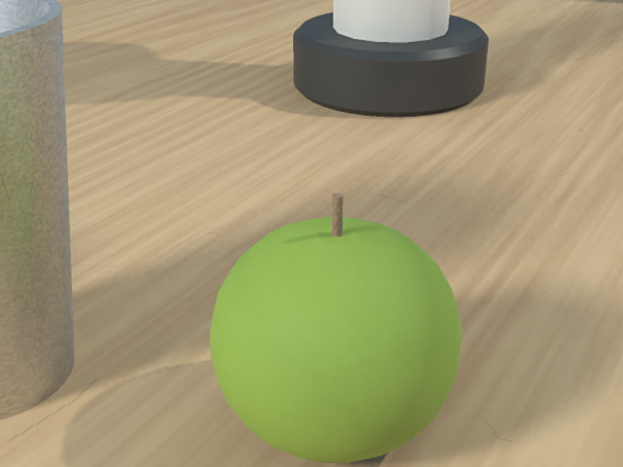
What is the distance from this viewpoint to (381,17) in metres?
0.43

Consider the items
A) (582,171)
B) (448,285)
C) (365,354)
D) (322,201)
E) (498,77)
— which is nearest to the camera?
(365,354)

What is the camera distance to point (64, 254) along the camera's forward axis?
8.70 inches

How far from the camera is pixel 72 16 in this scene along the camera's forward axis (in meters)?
0.65

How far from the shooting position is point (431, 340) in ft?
0.60

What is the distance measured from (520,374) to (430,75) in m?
0.22

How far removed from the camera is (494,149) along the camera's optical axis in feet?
1.30

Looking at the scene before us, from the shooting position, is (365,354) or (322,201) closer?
(365,354)

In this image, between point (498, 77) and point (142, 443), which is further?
point (498, 77)

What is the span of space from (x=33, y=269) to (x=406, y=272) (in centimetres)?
9.4

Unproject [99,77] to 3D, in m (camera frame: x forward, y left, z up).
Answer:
(0.502, 0.129, 0.095)

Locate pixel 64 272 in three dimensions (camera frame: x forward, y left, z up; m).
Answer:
(0.223, 0.067, -0.011)

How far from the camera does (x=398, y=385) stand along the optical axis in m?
0.18

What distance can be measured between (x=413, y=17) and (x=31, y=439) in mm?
302

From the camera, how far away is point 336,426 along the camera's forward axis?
0.18 meters

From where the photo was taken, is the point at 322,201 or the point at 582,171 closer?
the point at 322,201

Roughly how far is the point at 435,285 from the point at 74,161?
0.793 feet

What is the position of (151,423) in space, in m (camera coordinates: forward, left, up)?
(0.221, 0.043, -0.051)

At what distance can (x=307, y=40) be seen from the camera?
0.45 metres

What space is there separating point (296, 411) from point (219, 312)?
0.101ft

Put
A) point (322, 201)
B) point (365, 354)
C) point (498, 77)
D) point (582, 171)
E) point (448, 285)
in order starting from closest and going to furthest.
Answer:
point (365, 354) < point (448, 285) < point (322, 201) < point (582, 171) < point (498, 77)

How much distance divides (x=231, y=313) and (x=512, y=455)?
0.268 feet

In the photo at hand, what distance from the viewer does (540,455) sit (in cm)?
21.0
